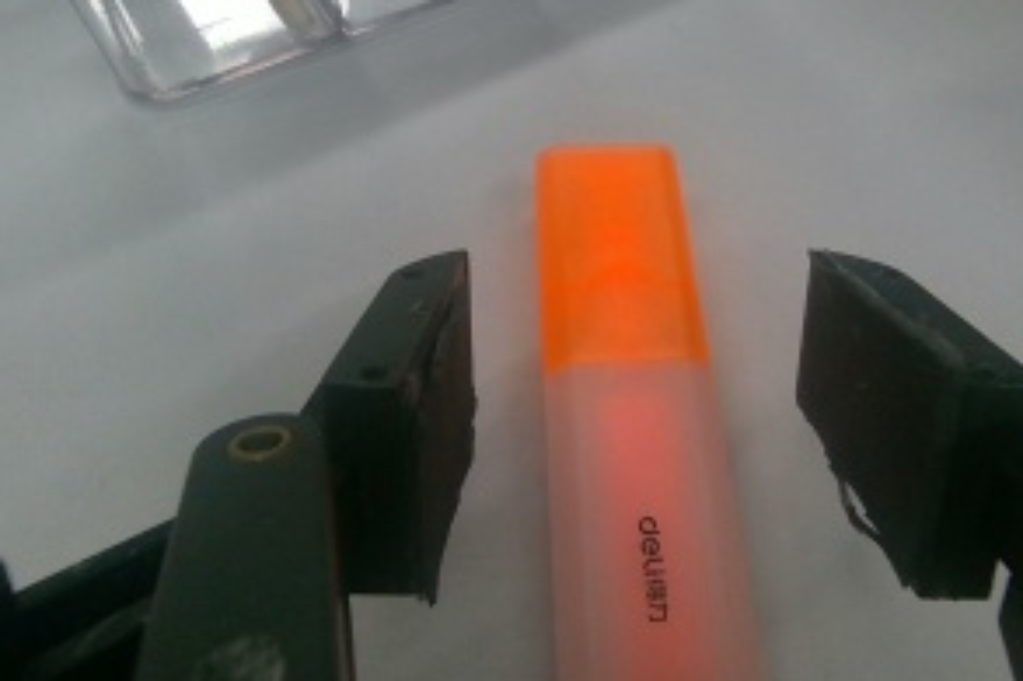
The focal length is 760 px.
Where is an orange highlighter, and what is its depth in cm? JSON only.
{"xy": [658, 623], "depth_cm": 9.0}
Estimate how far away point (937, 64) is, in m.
0.163
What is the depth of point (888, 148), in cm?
15.0
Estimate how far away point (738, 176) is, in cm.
14.4
